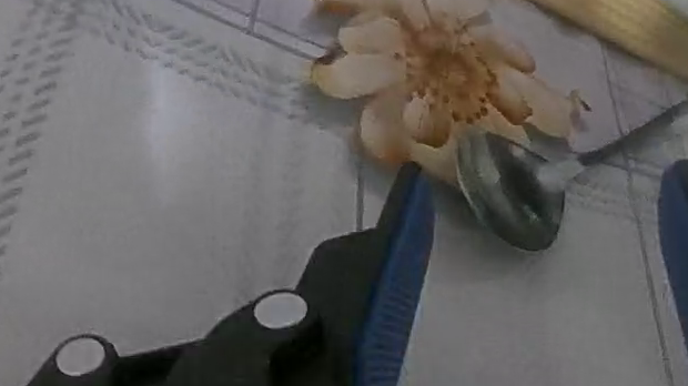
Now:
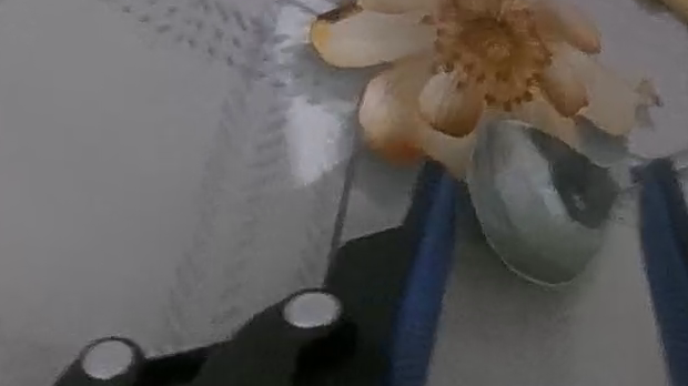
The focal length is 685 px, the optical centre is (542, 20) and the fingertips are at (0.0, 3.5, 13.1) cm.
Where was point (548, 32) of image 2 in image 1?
[492, 59]
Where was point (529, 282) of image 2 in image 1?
[514, 252]
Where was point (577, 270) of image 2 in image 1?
[549, 241]
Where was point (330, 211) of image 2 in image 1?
[350, 211]
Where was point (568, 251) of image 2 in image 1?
[539, 228]
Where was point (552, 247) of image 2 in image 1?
[525, 227]
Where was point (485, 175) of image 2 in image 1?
[462, 165]
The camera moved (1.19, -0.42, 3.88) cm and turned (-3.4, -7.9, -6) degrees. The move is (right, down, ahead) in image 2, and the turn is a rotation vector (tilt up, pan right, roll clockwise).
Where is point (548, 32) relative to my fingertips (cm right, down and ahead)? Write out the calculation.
Same point in image 1: (492, 59)
Lens distortion: small
Without the rotation = (492, 59) rotated by (3.4, 7.9, 6) degrees = (585, 18)
Parallax in x = 585 - 548 = 37 px
Pixels from centre = 585 - 542 = 43 px
Depth = (focal length * move right - pixels from centre * move ahead) / parallax = (685 * 1.19 - 43 * 3.88) / 37 = (815.15 - 166.84) / 37 = 648.31 / 37 = 17.5 cm
Right of the camera = (x - centre x) * depth / focal length = (548 - 542) * 17.5 / 685 = 0.2 cm
Down from the camera = (y - centre y) * depth / focal length = (32 - 20) * 17.5 / 685 = 0.3 cm
Offset = (right, down, depth) - fingertips = (0.2, 0.3, 17.5) - (0.0, 3.5, 13.1) = (0.2, -3.2, 4.4) cm
Is that point where the fingertips would close? no
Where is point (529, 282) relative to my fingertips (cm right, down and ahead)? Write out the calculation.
Same point in image 1: (514, 252)
Lens distortion: small
Without the rotation = (514, 252) rotated by (3.4, 7.9, 6) degrees = (587, 209)
Parallax in y = 209 - 282 = -73 px
Pixels from centre = 209 - 20 = 189 px
Depth = (focal length * move down - pixels from centre * move ahead) / parallax = (685 * (-0.42) - 189 * 3.88) / (-73) = (-287.7 - 733.32) / (-73) = -1021.02 / (-73) = 14.0 cm
Right of the camera ≈ -0.3 cm
Down from the camera ≈ 5.6 cm
Offset = (right, down, depth) - fingertips = (-0.3, 5.6, 14.0) - (0.0, 3.5, 13.1) = (-0.3, 2.1, 0.9) cm
Is that point where the fingertips would close? no
